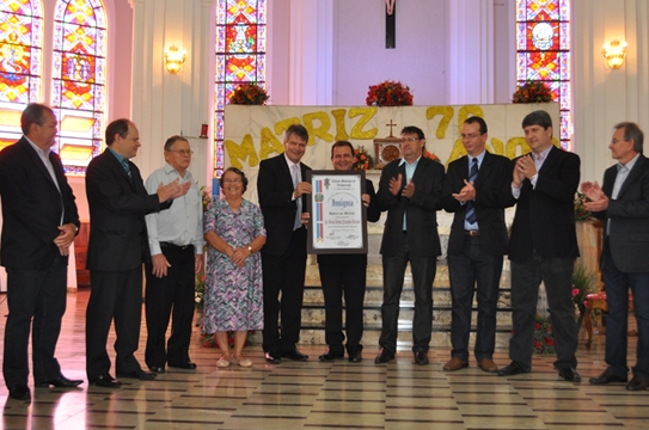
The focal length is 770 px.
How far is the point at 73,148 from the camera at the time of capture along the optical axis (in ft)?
54.8

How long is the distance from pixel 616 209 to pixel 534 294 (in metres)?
0.89

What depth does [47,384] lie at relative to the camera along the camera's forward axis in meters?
4.76

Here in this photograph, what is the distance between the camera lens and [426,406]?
4.19 m

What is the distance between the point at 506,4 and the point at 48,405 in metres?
14.1

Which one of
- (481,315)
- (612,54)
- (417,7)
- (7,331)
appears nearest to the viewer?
(7,331)

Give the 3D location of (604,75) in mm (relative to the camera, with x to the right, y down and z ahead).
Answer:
(4585, -2283, 12493)

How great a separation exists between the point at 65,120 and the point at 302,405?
14.0 meters

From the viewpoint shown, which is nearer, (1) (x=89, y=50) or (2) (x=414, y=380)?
(2) (x=414, y=380)

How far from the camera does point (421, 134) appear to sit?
580 centimetres

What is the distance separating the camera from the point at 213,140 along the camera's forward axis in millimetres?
16328

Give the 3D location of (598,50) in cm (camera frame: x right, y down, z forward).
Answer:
(450, -270, 1251)

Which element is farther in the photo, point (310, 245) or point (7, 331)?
point (310, 245)

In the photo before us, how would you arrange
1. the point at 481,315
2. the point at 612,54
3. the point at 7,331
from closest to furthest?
1. the point at 7,331
2. the point at 481,315
3. the point at 612,54

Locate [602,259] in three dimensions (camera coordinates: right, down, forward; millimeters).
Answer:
(1859, 299, 5099)

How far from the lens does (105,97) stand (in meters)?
17.2

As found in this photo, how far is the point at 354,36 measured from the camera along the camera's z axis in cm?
1548

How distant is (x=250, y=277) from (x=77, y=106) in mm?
12460

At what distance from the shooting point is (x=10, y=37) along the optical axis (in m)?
16.1

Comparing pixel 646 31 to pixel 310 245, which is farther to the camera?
pixel 646 31

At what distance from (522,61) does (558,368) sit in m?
12.0

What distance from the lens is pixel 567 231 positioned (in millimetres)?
5211

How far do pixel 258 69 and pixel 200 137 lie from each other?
414cm
